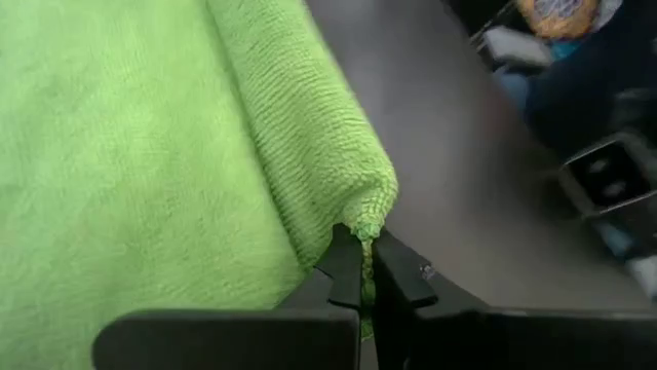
Input: What is the distance between the towel at (154,154) and pixel (330,78), measured point to point? Answer in cm. Just the number.
Output: 6.8
Input: distance from camera to pixel (588,208)? Answer in cm. Just the number.
Output: 23.5
Input: Give me the depth of pixel (168,137). Answer in cm. Just the number.
Output: 12.0
Input: What's the z-distance of pixel (330,78) from the camera? Answer in cm. Just the number.
Output: 12.2
